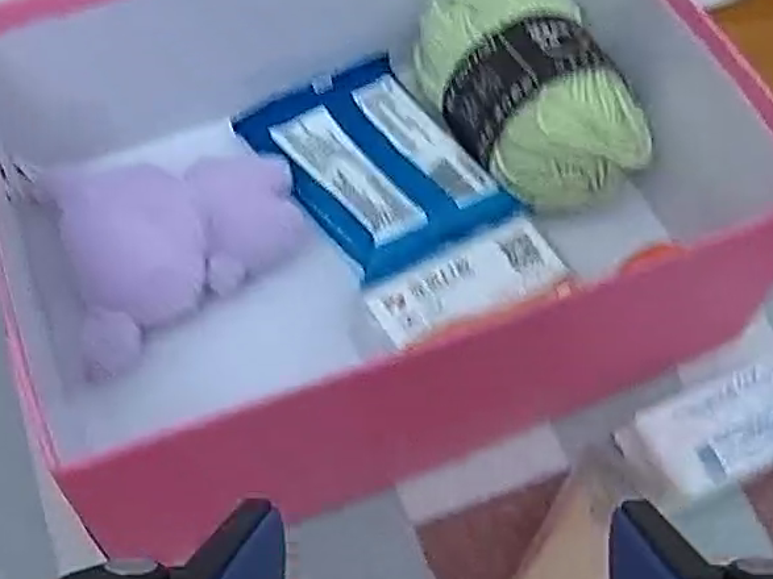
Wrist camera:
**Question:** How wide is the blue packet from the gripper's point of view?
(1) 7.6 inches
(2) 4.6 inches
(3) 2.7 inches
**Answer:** 3

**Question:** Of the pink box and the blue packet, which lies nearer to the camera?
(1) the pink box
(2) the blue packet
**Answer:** 1

